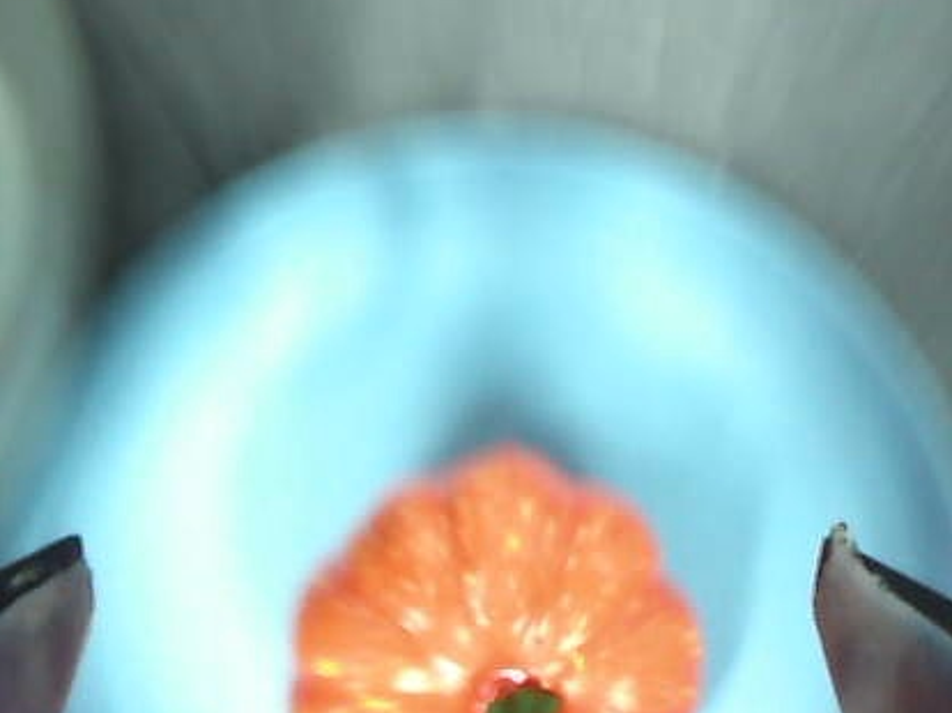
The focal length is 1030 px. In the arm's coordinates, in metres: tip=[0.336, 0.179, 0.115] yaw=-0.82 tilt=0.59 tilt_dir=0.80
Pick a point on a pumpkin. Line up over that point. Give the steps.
Pumpkin: at (502, 656)
Going straight down, the gripper lands at: (461, 571)
Gap right in the picture ≈ 0.007 m
Gap up in the picture ≈ -0.013 m
Picture right, in the arm's axes = (cos(yaw), sin(yaw)) = (cos(-0.82), sin(-0.82)) = (0.682, -0.731)
Picture up, in the arm's axes = (-sin(yaw), cos(yaw)) = (0.731, 0.682)
Move = gap right · picture right + gap up · picture up = 0.007 · (0.682, -0.731) + (-0.013) · (0.731, 0.682) = (-0.005, -0.014) m
Target = tip + move = (0.336, 0.179) + (-0.005, -0.014) = (0.331, 0.165) m
Distance to move = √((-0.005)² + (-0.014)²) = 0.015 m
Already lined up (within 0.02 m)? 0.015 < 0.02, so yes
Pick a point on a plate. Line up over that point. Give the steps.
Plate: at (785, 415)
Going straight down, the gripper lands at: (461, 571)
Gap right in the picture ≈ 0.070 m
Gap up in the picture ≈ 0.036 m
Picture right, in the arm's axes = (cos(yaw), sin(yaw)) = (cos(-0.82), sin(-0.82)) = (0.682, -0.731)
Picture up, in the arm's axes = (-sin(yaw), cos(yaw)) = (0.731, 0.682)
Move = gap right · picture right + gap up · picture up = 0.070 · (0.682, -0.731) + 0.036 · (0.731, 0.682) = (0.074, -0.027) m
Target = tip + move = (0.336, 0.179) + (0.074, -0.027) = (0.410, 0.152) m
Distance to move = √(0.074² + (-0.027)²) = 0.079 m
Already lined up (within 0.02 m)? 0.079 ≥ 0.02, so no
